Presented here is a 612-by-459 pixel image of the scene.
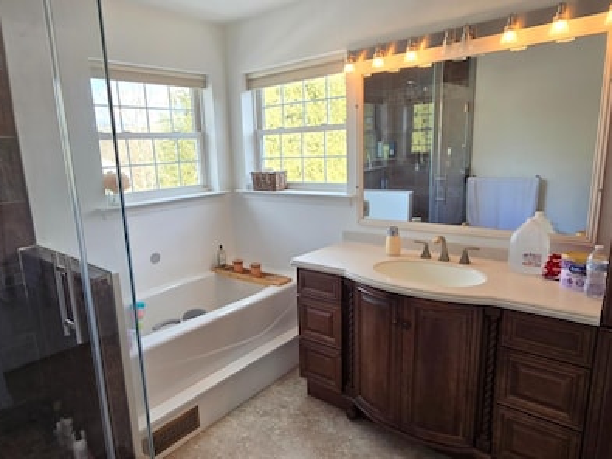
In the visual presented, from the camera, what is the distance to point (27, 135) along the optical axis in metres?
1.69

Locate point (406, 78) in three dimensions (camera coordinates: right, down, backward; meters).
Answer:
(0.55, -0.83, -2.23)

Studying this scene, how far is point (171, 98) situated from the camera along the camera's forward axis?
2.84 m

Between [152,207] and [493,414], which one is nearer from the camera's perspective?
[493,414]

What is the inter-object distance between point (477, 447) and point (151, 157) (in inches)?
101

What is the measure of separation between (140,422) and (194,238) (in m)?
1.58

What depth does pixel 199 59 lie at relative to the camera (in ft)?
9.27

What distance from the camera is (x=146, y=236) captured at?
2699 mm

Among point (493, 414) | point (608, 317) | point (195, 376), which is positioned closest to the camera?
point (608, 317)

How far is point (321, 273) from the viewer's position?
6.62ft

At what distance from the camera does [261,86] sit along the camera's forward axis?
2924mm

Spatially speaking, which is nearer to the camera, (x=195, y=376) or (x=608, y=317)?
(x=608, y=317)

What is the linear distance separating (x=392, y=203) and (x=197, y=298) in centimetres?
162

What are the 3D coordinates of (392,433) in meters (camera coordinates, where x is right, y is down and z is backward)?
(0.40, 0.97, -1.92)

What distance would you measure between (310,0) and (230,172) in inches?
53.5

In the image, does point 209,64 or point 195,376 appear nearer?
point 195,376

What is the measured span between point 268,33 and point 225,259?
1.74m

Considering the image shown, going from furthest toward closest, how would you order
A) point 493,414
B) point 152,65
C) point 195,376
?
1. point 152,65
2. point 195,376
3. point 493,414

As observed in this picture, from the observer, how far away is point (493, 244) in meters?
2.09

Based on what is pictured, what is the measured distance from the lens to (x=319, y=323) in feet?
6.81

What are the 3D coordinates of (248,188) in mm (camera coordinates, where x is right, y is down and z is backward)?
(-471, -330, -3135)

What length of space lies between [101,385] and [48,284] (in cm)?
51

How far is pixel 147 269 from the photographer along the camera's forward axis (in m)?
2.73
